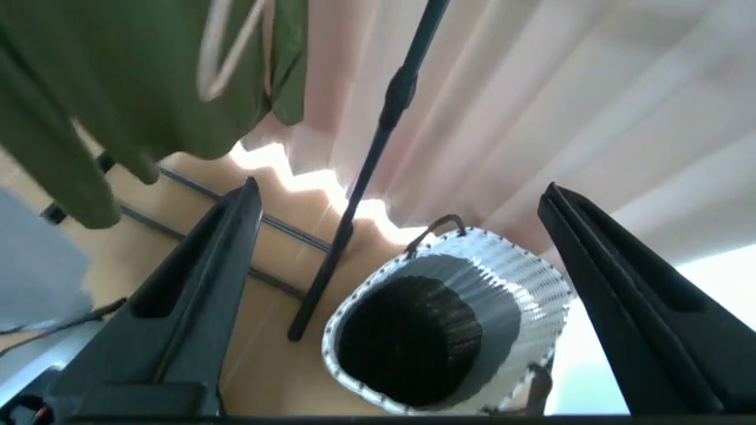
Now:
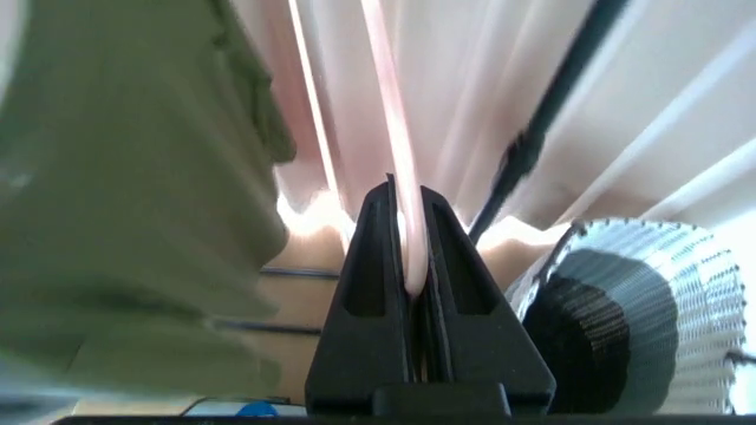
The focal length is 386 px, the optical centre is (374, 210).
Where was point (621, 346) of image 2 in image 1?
[468, 362]
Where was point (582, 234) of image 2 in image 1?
[461, 235]
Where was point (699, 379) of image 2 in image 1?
[502, 386]
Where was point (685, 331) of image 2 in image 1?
[514, 352]
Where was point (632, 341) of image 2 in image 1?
[477, 359]
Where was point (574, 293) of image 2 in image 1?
[450, 305]
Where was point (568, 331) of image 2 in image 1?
[433, 338]
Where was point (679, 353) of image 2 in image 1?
[501, 368]
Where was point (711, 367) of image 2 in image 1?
[514, 378]
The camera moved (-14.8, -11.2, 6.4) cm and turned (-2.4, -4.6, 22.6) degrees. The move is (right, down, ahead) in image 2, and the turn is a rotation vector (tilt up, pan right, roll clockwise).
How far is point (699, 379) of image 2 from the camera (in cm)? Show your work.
Match in image 1: (502, 386)
Lens distortion: too large to triangulate
Depth by eye ≈ 63.0 cm
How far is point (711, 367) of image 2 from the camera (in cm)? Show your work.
Match in image 1: (514, 378)
Lens distortion: too large to triangulate
Depth by eye ≈ 61.8 cm
